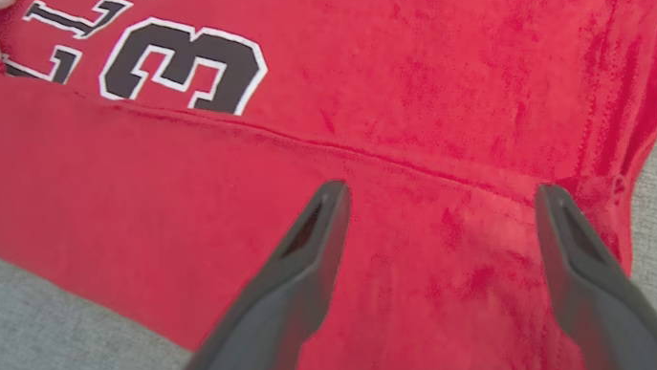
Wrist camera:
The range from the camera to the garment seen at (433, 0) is 18.0 cm.
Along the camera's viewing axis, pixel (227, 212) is 18.1 cm out.
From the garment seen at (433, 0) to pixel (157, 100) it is 12.3 cm.
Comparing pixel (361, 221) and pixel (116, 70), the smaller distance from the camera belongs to pixel (361, 221).
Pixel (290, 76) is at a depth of 19.1 cm.
